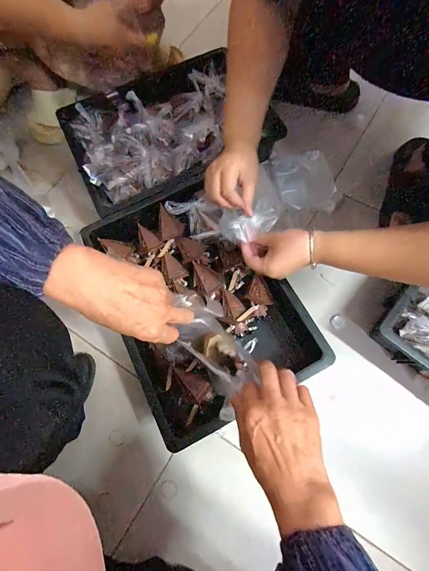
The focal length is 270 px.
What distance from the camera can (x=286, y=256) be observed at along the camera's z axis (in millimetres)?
387

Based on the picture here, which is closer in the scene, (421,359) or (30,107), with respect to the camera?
(421,359)

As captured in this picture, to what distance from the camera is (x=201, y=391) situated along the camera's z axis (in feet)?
1.60

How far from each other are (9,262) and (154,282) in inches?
4.88

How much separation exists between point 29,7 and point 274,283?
61.3cm

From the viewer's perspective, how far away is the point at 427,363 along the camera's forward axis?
445 mm

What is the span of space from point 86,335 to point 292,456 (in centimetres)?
45.2

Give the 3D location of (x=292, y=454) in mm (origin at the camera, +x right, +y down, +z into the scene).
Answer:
(75, 162, 262)

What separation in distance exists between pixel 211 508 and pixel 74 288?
1.544 feet

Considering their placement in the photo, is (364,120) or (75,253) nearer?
(75,253)

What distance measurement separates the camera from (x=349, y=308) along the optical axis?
561 mm

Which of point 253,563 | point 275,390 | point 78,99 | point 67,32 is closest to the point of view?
point 275,390

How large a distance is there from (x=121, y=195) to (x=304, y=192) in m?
0.42

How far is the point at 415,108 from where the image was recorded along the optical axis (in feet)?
2.10

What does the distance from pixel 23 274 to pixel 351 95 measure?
80.2cm

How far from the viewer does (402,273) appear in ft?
1.09

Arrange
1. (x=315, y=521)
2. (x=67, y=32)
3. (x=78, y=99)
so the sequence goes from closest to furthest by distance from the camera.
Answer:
(x=315, y=521)
(x=67, y=32)
(x=78, y=99)

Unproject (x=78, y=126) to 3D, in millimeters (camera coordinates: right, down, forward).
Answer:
(-311, -366, 627)

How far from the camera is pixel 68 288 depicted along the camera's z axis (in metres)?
0.25

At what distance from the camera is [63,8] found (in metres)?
0.44

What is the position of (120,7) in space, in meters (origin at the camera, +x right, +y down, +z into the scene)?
(-0.160, -0.473, 0.466)

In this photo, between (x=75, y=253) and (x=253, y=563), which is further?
(x=253, y=563)

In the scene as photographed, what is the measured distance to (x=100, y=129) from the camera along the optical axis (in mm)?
635
